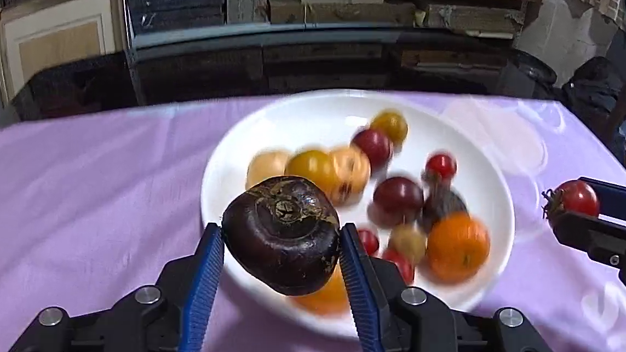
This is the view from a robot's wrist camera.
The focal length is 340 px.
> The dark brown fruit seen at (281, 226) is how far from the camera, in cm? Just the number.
11.3
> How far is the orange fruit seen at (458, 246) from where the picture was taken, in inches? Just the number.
7.6
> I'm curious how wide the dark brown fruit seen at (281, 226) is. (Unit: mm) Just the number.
43
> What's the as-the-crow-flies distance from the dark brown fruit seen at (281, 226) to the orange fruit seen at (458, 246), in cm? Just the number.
14.5
